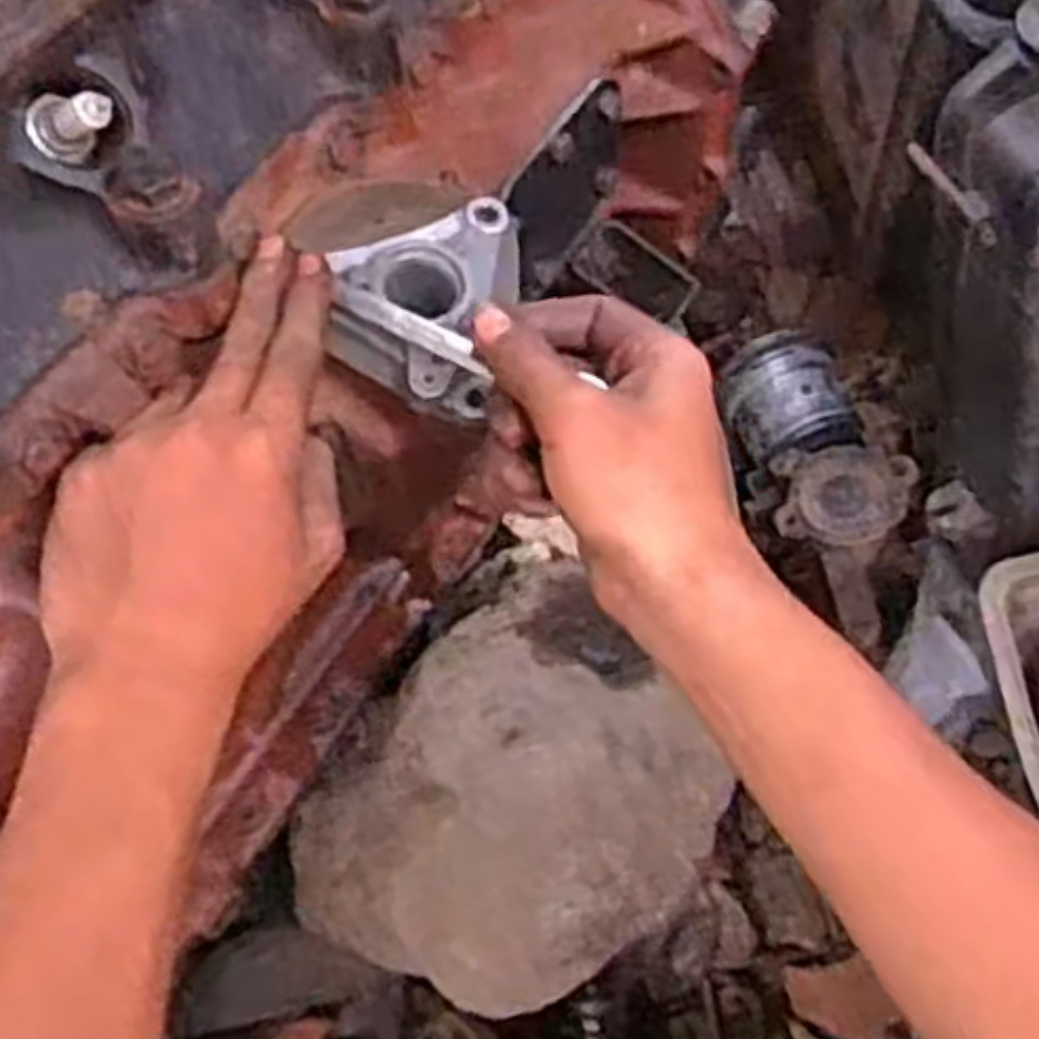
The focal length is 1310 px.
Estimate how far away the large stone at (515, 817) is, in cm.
69.1
